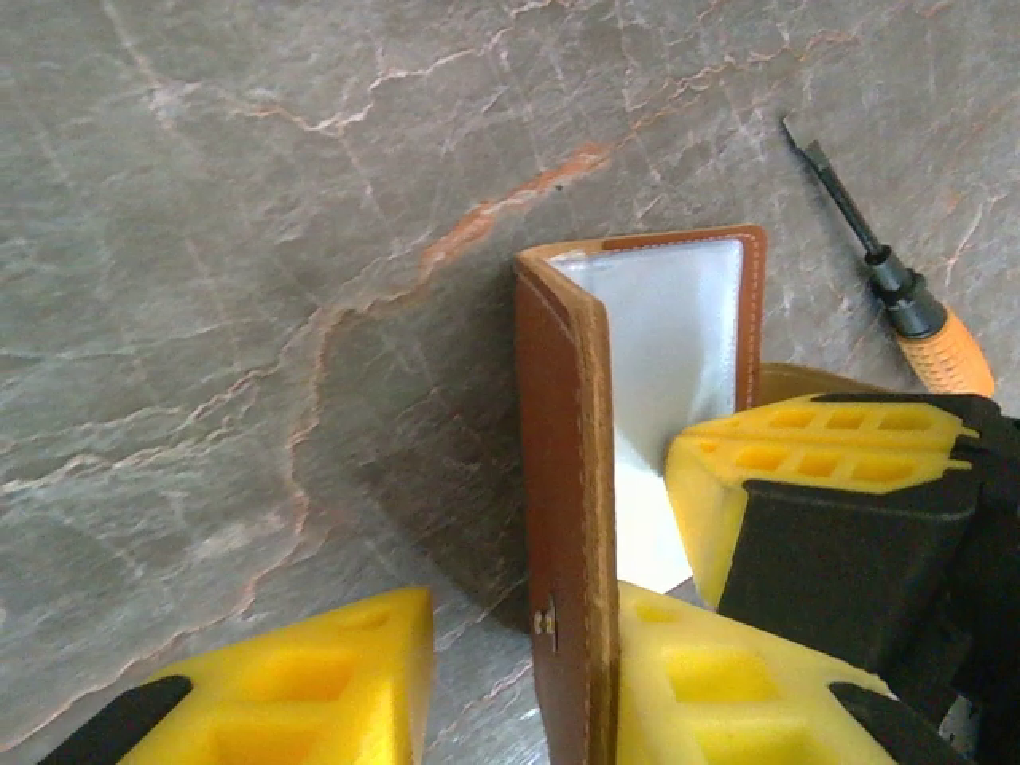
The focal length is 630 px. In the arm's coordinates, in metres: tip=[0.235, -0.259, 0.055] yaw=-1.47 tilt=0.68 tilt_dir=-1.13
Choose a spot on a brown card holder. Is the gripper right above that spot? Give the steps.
Brown card holder: at (639, 327)
Where the gripper would land: (381, 515)
Gap right in the image ≈ 0.069 m
Gap up in the image ≈ 0.032 m
Image right, in the arm's axes = (cos(yaw), sin(yaw)) = (cos(-1.47), sin(-1.47)) = (0.101, -0.995)
Image up, in the arm's axes = (-sin(yaw), cos(yaw)) = (0.995, 0.101)
Move = gap right · image right + gap up · image up = 0.069 · (0.101, -0.995) + 0.032 · (0.995, 0.101) = (0.039, -0.065) m
New position = tip + move = (0.235, -0.259) + (0.039, -0.065) = (0.274, -0.324) m
Distance to move = √(0.039² + (-0.065)²) = 0.076 m
Lined up (within 0.02 m)? 0.076 ≥ 0.02, so no
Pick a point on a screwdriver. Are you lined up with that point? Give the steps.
Screwdriver: at (944, 354)
Where the gripper would land: (381, 515)
Gap right in the image ≈ 0.215 m
Gap up in the image ≈ 0.008 m
Image right, in the arm's axes = (cos(yaw), sin(yaw)) = (cos(-1.47), sin(-1.47)) = (0.101, -0.995)
Image up, in the arm's axes = (-sin(yaw), cos(yaw)) = (0.995, 0.101)
Move = gap right · image right + gap up · image up = 0.215 · (0.101, -0.995) + 0.008 · (0.995, 0.101) = (0.030, -0.213) m
New position = tip + move = (0.235, -0.259) + (0.030, -0.213) = (0.265, -0.472) m
Distance to move = √(0.030² + (-0.213)²) = 0.215 m
Lined up (within 0.02 m)? 0.215 ≥ 0.02, so no
